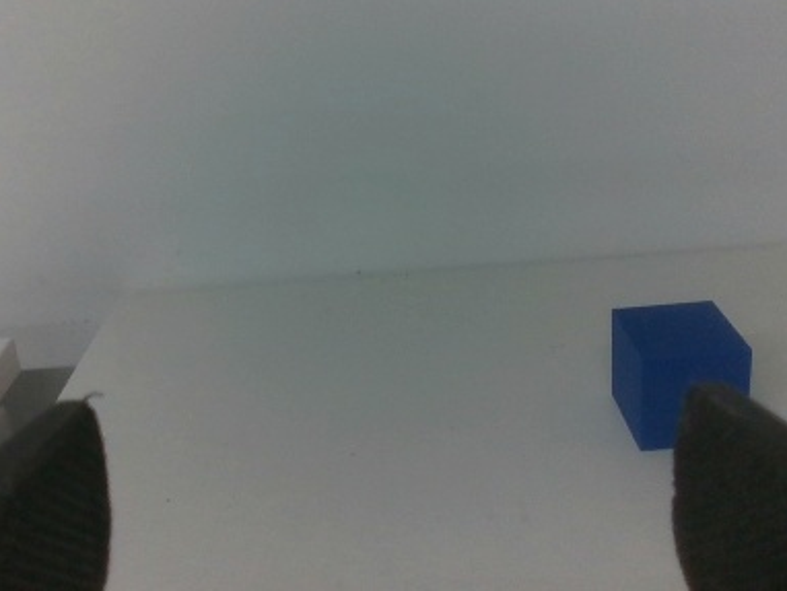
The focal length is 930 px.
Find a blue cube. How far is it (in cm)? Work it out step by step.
Location: (678, 344)
Endpoints: (613, 381), (751, 369)
Size in the image = √((751 - 613)² + (381 - 369)²) = 139 px
Actual size ≈ 6.6 cm
Depth = focal length × actual size / size in the image = 930 × 6.6 / 139 = 44.2 cm
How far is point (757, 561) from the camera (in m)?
0.097
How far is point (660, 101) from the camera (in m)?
0.616
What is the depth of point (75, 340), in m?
0.697
